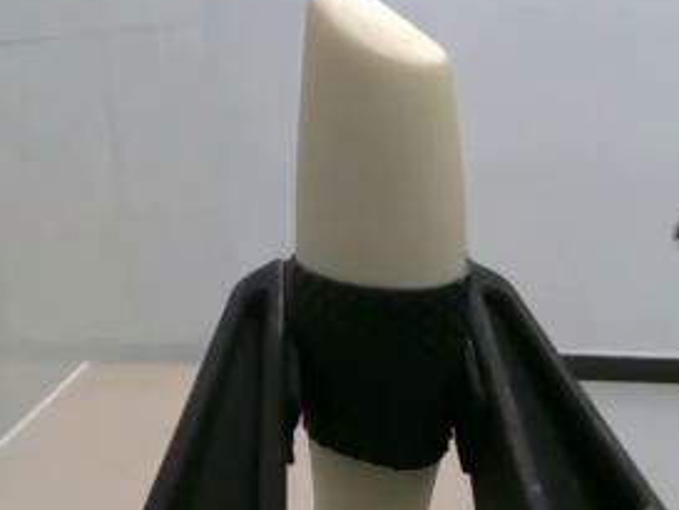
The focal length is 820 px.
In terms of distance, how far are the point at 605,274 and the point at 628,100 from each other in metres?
0.418

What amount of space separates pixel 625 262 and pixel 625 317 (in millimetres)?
148

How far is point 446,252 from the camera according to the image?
105 millimetres

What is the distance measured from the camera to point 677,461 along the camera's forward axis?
1.892m

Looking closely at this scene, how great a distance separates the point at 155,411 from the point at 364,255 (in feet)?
2.716

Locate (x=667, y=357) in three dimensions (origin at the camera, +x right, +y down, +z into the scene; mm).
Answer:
(846, 267, 2112)

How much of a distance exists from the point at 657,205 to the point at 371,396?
2010 mm

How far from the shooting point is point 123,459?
782mm

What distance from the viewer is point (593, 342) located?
2081mm

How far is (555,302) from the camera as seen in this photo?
203.3cm

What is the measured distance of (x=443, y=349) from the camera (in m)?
0.107

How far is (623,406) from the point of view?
213.7cm

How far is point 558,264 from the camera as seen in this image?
199.8 centimetres

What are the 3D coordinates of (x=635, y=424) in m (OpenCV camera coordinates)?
(0.748, 0.432, 2.051)

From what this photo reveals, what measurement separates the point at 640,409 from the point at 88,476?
1.747m

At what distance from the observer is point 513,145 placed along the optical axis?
1881mm

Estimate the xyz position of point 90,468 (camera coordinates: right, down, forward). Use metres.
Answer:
(-0.243, 0.209, 0.767)

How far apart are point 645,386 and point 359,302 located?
7.659 ft
